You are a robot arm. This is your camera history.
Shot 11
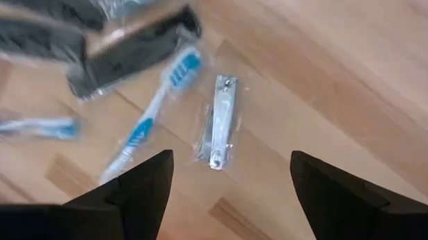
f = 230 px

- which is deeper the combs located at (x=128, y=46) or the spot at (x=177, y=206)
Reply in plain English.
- My answer is the spot at (x=177, y=206).
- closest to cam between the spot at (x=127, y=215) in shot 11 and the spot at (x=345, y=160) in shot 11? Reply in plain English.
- Should be the spot at (x=127, y=215) in shot 11.
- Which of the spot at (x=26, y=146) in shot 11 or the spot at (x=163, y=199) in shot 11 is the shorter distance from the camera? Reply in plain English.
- The spot at (x=163, y=199) in shot 11, I think.
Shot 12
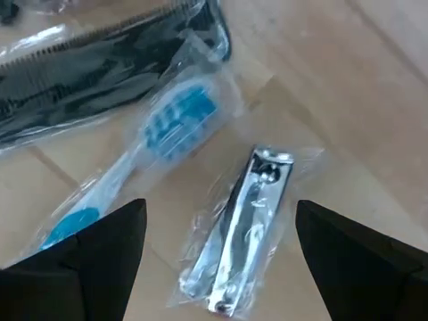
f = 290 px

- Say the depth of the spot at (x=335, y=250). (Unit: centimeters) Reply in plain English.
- That's 8 cm.
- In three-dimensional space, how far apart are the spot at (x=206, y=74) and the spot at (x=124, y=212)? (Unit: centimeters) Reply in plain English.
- About 6 cm.
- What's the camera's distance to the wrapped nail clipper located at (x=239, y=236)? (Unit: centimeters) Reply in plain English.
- Estimated at 12 cm.
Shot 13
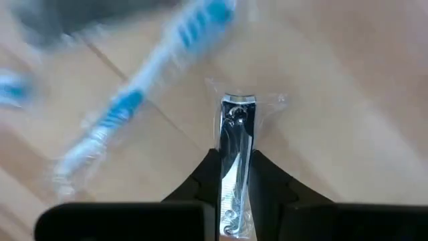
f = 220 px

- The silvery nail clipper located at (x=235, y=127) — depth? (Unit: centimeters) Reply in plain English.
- The silvery nail clipper located at (x=235, y=127) sits about 10 cm away.
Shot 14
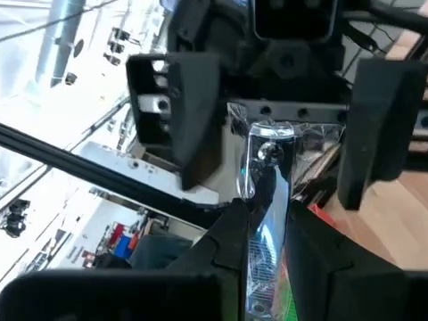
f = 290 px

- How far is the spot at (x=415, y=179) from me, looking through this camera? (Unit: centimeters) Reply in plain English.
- About 44 cm from the camera.
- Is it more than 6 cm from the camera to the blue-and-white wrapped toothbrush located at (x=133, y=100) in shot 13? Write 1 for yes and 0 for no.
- 1
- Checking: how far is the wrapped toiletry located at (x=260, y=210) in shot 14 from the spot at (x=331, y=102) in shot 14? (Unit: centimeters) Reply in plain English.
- About 8 cm, straight-line.
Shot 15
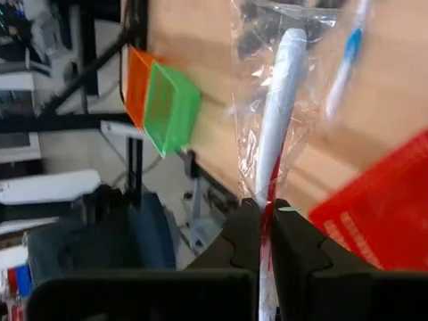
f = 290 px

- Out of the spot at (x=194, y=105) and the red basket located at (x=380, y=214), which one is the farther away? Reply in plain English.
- I think the spot at (x=194, y=105).
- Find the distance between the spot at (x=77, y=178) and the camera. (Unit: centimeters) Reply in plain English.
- Somewhere near 439 cm.
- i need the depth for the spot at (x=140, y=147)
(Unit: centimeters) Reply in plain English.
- I'd estimate 82 cm.
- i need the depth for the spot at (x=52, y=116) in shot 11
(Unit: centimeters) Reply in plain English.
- 21 cm from the camera.
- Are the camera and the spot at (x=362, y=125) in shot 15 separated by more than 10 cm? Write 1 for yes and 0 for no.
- 1
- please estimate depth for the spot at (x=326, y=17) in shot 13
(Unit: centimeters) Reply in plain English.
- About 10 cm.
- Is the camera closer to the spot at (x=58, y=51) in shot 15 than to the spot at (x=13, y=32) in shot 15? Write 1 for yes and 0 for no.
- 1
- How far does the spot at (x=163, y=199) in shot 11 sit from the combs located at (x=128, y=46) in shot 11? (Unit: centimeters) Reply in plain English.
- My estimate is 14 cm.
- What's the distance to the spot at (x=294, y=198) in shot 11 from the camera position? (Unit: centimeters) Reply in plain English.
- Roughly 19 cm from the viewpoint.
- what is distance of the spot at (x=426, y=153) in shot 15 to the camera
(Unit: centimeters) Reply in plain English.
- The camera is 23 cm from the spot at (x=426, y=153) in shot 15.
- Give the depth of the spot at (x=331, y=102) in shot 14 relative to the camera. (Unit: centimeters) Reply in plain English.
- It's about 16 cm away.
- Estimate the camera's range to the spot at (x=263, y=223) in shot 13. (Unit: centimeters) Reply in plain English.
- Maybe 7 cm.
